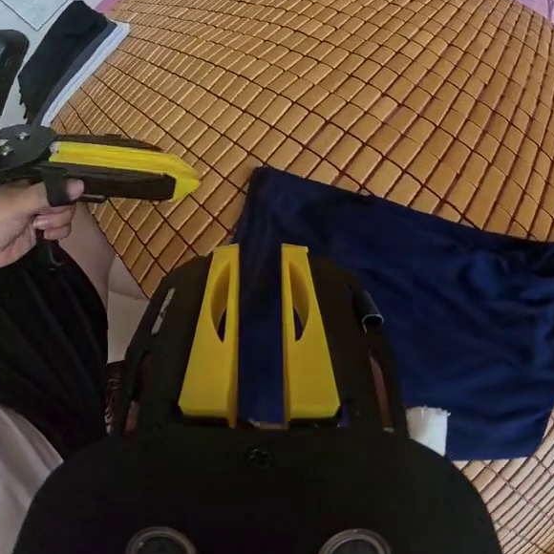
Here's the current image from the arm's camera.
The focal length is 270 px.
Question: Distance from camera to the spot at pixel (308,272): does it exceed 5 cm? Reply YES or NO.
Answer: YES

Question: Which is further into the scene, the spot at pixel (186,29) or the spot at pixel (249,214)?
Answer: the spot at pixel (186,29)

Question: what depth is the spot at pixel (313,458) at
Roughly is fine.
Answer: 5 cm

